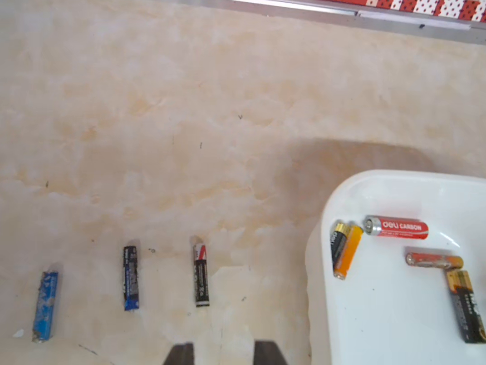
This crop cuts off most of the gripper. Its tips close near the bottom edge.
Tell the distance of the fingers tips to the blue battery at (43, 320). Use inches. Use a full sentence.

The separation between the fingertips and the blue battery at (43, 320) measures 6.6 inches.

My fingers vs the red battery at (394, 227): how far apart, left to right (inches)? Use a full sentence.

The off-center distance of the red battery at (394, 227) from the gripper centerline is 5.5 inches to the right.

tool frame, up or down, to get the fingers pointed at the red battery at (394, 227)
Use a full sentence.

To aim directly at the red battery at (394, 227), the end effector must shift, in its own frame, down.

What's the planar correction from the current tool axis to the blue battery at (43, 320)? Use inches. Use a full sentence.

The alignment correction needed for the blue battery at (43, 320) in the gripper frame is 4.7 inches to the left and 3.2 inches down.

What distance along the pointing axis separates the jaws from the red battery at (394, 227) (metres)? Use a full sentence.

Along the tool axis, the red battery at (394, 227) sits beyond the tool tip by 0.146 metres.

